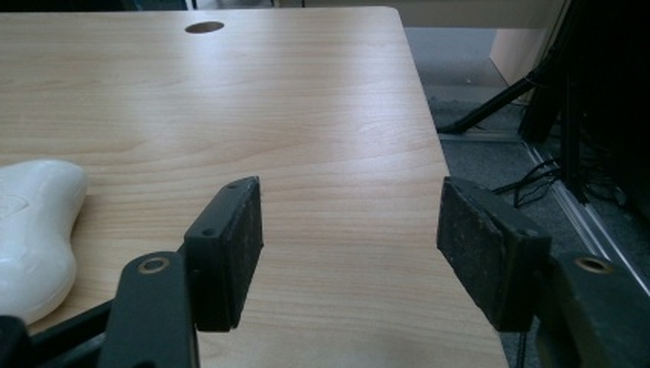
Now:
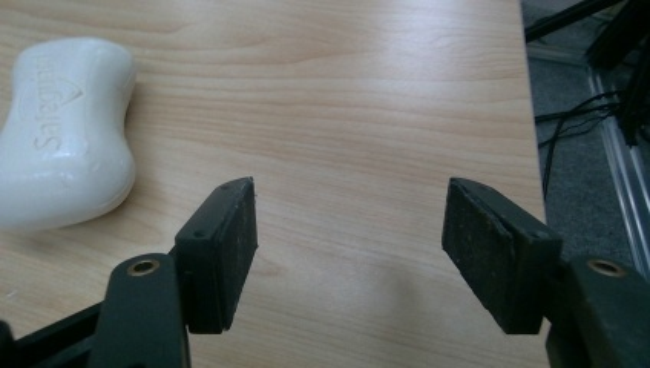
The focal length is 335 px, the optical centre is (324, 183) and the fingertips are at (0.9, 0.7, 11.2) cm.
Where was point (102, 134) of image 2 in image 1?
[43, 239]
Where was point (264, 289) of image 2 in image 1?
out of view
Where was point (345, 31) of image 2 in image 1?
[281, 130]
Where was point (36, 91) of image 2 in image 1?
out of view
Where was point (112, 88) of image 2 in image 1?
[61, 198]
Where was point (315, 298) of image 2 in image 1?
out of view
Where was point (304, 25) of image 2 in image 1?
[245, 130]
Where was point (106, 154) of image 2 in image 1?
[44, 255]
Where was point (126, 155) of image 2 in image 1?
[67, 256]
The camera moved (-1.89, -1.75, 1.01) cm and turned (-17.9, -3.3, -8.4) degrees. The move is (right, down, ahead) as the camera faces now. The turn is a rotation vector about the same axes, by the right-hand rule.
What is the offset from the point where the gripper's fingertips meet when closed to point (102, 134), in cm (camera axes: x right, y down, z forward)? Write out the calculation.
In image 1: (43, 239)
Lens distortion: small
Without the rotation = (43, 239) rotated by (17.9, 3.3, 8.4) degrees = (73, 94)
Disparity in y = 94 - 134 = -40 px
Pixels from centre = 94 - 183 = -89 px
Depth = (focal length · move down - pixels from centre · move ahead) / disparity = (335 · (-1.75) - (-89) · 1.01) / (-40) = (-586.25 - (-89.89)) / (-40) = -496.36 / (-40) = 12.4 cm
Right of the camera = (x - centre x) · depth / focal length = (102 - 324) · 12.4 / 335 = -8.2 cm
Down from the camera = (y - centre y) · depth / focal length = (134 - 183) · 12.4 / 335 = -1.8 cm
From the fingertips = (right, down, depth) - fingertips = (-8.2, -1.8, 12.4) - (0.9, 0.7, 11.2) = (-9.1, -2.5, 1.2) cm
Would the fingertips close on that exact spot? no
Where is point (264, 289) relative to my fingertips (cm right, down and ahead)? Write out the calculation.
In image 1: out of view, so can't triangulate
Depth ≈ 12.3 cm
Right of the camera = (x - centre x) · depth / focal length = (264 - 324) · 12.3 / 335 = -2.2 cm
Down from the camera = (y - centre y) · depth / focal length = (289 - 183) · 12.3 / 335 = 3.9 cm
From the fingertips = (right, down, depth) - fingertips = (-2.2, 3.9, 12.3) - (0.9, 0.7, 11.2) = (-3.1, 3.2, 1.1) cm
Would the fingertips close on that exact spot? no
